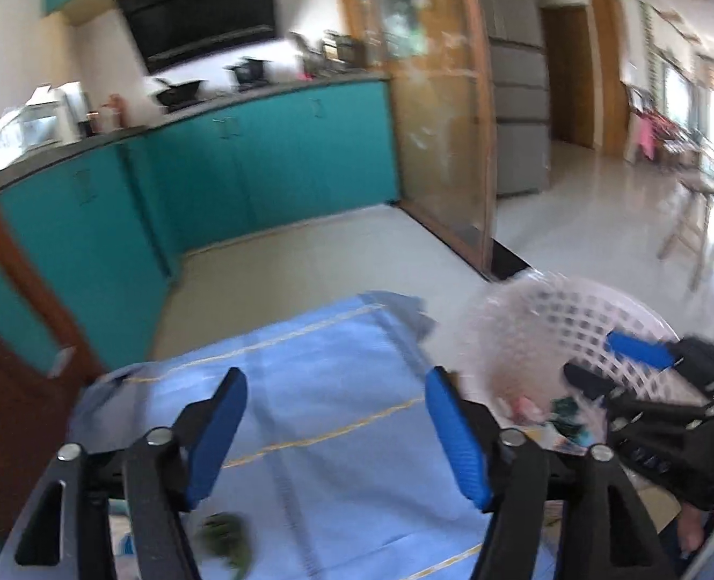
How far into the scene is the spot at column 357, row 116, counting from the camera? -> 60.5 inches
Checking: how far is the spot at column 417, row 32 from my camera right now? -> 41.5 inches
Is the spot at column 301, row 411 nearer to the point the photo was taken from than the spot at column 486, row 438? Reply YES or NO. -> NO
How far does the camera sit from the spot at column 410, row 513? -> 7.9 inches
Along the viewing direction, how far away is the spot at column 516, row 368? -> 15.5 inches
Quick one: depth of the spot at column 339, row 383? -> 12.6 inches
